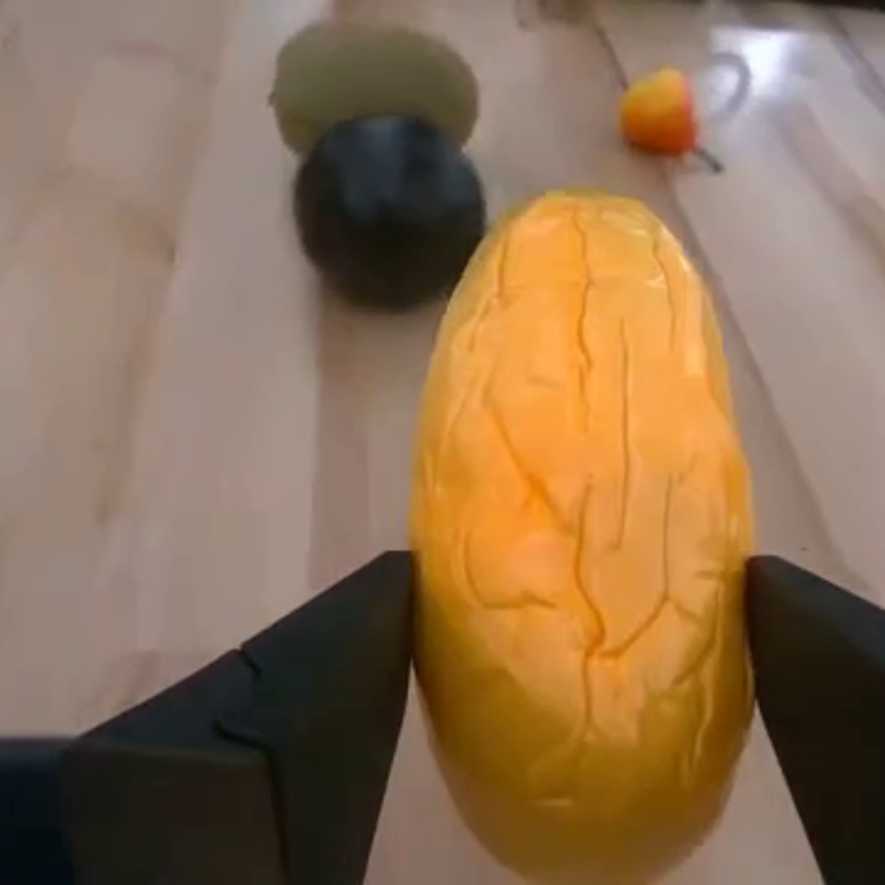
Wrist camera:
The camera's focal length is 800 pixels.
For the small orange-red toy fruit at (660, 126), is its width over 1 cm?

yes

